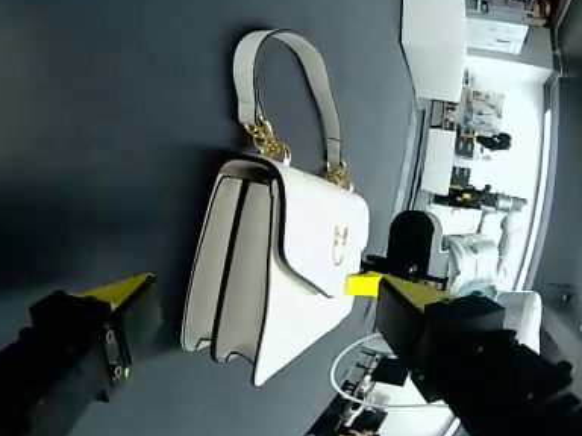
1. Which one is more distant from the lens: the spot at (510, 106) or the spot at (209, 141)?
Farther: the spot at (510, 106)
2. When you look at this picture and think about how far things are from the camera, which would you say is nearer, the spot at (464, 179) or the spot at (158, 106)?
The nearer one is the spot at (158, 106).
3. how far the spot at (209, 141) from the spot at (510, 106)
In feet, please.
~17.4 ft
